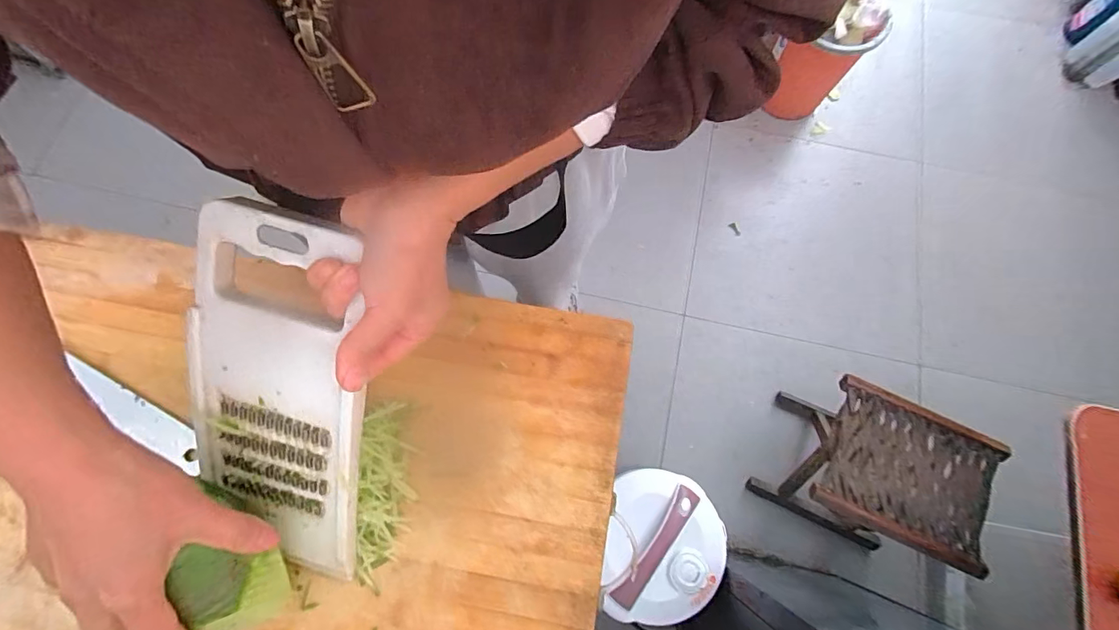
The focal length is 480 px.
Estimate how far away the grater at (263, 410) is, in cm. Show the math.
Edges: (291, 212), (291, 559)
Physical size ≈ 21.0 cm
Size in pixels = 559 - 212 = 347 px
Depth = focal length · physical size / size in pixels = 480 · 21.0 / 347 = 29.0 cm
